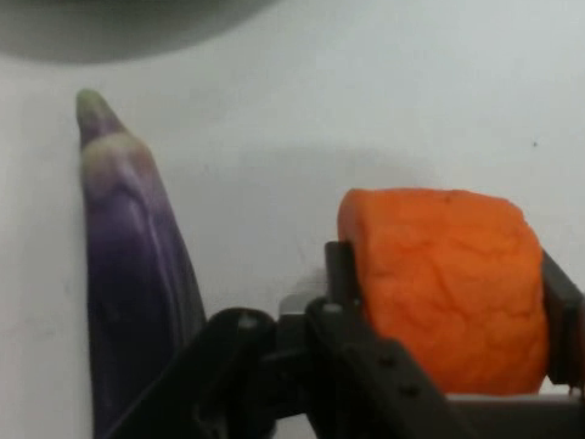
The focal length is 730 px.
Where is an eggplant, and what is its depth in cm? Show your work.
Pixel: (144, 302)
Edges: (88, 264), (189, 259)
Size in pixels = √((189 - 88)² + (264 - 259)²) = 101 px
Physical size ≈ 2.9 cm
Depth = focal length × physical size / size in pixels = 730 × 2.9 / 101 = 21.0 cm
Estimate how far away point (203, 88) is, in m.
0.242
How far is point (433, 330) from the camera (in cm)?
14.0
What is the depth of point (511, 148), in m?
0.232
